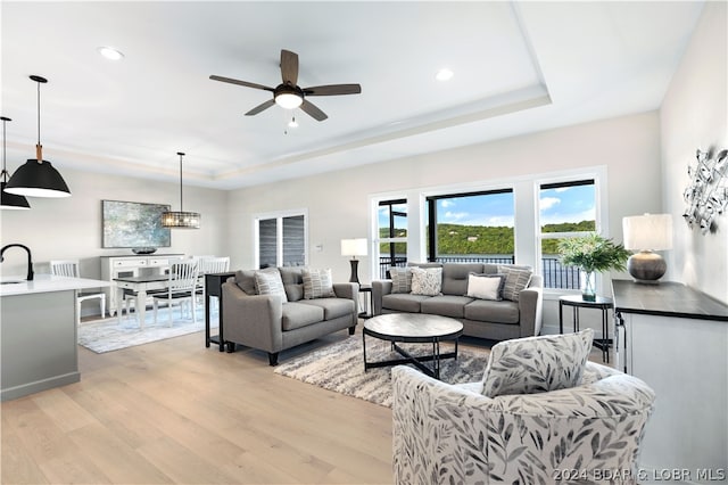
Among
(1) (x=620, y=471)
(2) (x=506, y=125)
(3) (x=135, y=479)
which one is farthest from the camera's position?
(2) (x=506, y=125)

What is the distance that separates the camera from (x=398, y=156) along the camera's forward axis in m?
5.54

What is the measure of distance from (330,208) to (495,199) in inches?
116

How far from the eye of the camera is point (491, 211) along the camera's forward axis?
5098 mm

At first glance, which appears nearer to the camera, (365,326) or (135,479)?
(135,479)

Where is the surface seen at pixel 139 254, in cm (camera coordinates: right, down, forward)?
(-428, 23, 654)

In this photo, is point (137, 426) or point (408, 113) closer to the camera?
point (137, 426)

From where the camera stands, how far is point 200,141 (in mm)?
5199

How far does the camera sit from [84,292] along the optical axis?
19.5 ft

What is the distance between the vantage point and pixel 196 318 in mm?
5684

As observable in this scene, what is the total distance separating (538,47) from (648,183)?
7.60 ft

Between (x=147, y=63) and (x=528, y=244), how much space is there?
183 inches

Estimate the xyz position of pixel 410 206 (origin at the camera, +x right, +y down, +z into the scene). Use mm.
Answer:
(746, -580, 5562)

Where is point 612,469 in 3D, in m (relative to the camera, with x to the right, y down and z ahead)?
(0.74, 0.67, 1.02)

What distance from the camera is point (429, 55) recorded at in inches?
113

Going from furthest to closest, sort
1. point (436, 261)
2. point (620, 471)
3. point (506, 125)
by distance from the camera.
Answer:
point (436, 261) > point (506, 125) > point (620, 471)

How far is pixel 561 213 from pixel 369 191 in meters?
2.94

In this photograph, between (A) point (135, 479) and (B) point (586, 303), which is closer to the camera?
(A) point (135, 479)

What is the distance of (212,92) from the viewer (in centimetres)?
357

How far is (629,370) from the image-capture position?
5.67ft

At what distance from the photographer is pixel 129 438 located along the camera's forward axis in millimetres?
2178

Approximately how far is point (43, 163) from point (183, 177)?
13.1 ft

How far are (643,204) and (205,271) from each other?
5989 mm
